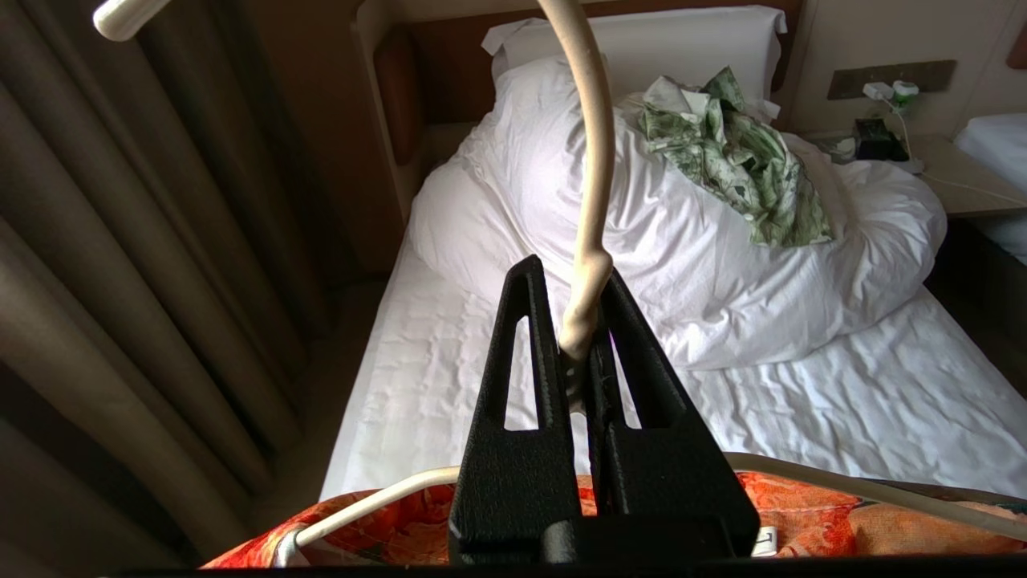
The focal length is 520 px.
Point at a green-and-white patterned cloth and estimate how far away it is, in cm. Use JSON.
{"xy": [732, 155], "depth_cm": 89.7}
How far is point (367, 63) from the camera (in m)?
1.338
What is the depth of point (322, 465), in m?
1.566
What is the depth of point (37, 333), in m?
1.118
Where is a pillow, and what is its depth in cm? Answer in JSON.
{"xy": [747, 303], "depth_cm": 92.0}
